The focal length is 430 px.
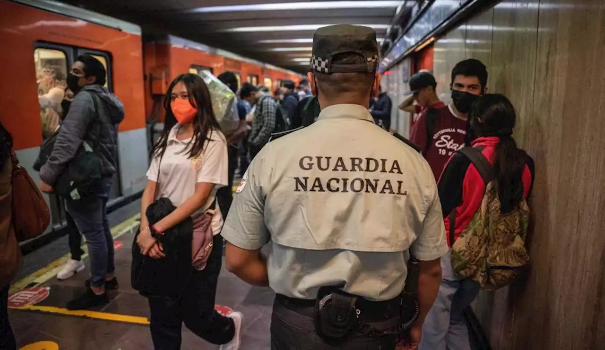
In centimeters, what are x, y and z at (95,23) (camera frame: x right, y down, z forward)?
(-257, -187, 532)

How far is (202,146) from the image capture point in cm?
223

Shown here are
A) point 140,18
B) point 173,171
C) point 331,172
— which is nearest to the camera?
point 331,172

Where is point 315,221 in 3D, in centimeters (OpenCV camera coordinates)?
(4, 14, 125)

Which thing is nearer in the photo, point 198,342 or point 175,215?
point 175,215

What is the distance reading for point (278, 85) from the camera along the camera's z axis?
13.9 m

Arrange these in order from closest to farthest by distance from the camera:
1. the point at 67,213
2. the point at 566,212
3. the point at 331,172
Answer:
1. the point at 331,172
2. the point at 566,212
3. the point at 67,213

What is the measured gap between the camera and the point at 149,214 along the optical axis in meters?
2.18

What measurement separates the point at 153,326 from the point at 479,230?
5.69ft

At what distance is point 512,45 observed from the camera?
103 inches

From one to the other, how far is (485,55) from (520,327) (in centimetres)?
195

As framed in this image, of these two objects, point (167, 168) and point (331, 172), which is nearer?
point (331, 172)

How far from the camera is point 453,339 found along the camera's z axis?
8.16 feet

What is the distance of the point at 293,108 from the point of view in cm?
614

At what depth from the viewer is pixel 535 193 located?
2.20 metres

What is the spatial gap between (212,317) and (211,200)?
2.21 ft

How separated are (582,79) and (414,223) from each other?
103 centimetres

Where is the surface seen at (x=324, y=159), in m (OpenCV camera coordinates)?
(0.07, -0.05, 1.26)

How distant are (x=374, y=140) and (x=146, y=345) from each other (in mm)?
2409

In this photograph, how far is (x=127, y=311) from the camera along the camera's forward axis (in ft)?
10.9

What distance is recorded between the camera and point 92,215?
3.23m

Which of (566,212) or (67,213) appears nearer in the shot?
(566,212)

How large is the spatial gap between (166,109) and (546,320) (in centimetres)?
222
